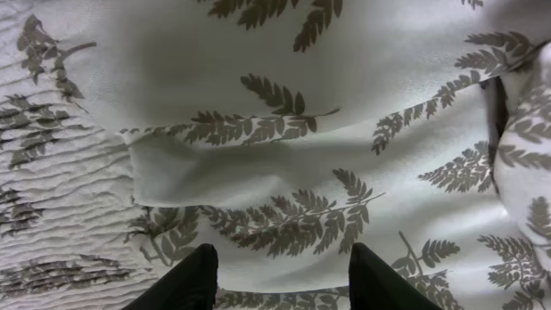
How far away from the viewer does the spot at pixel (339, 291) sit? Around 15.7cm
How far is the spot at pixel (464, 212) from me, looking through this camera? Around 17.0cm
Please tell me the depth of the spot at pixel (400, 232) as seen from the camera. Around 17.1cm
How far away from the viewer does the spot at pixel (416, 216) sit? Around 16.8cm
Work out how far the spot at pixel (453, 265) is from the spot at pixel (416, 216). Around 4.9cm
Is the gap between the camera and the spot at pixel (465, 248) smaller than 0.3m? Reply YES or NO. YES
